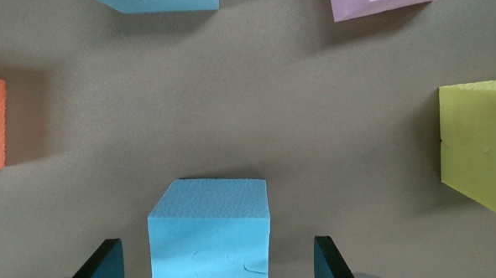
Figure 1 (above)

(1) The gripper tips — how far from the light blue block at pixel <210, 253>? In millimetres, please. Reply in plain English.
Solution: The fingertips are 11 mm from the light blue block at pixel <210, 253>.
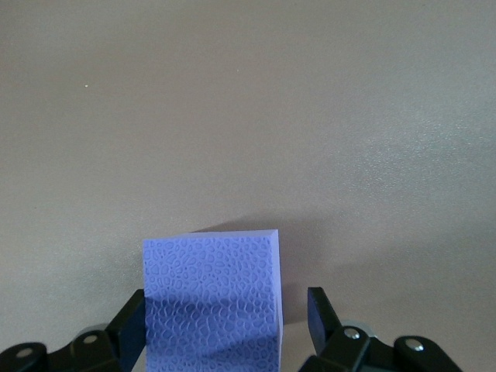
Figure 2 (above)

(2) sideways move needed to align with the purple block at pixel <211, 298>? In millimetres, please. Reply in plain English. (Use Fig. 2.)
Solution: Roughly 6 mm left.
